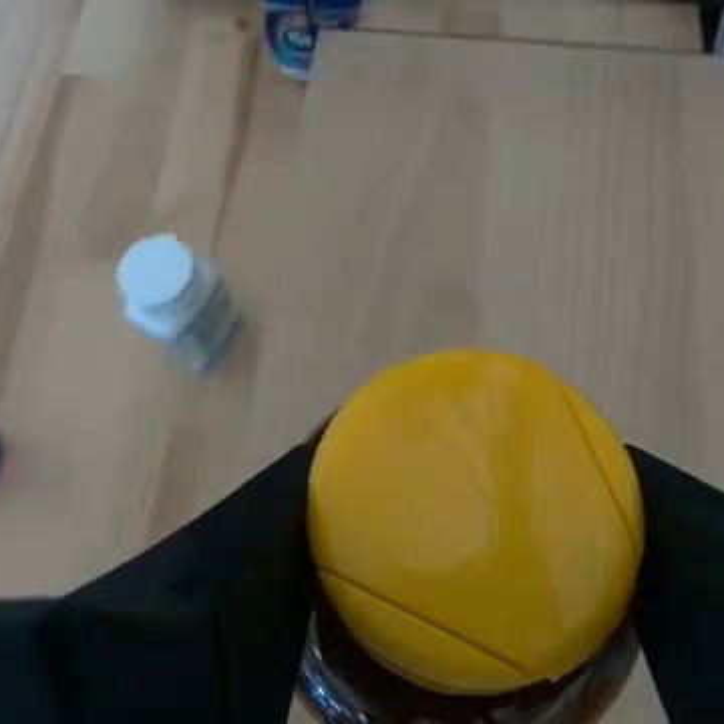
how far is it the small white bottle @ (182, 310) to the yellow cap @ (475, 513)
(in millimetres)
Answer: 293 millimeters
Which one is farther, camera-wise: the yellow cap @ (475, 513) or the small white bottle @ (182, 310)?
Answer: The small white bottle
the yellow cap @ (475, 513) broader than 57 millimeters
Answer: No
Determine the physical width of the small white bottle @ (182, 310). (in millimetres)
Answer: 52 millimeters
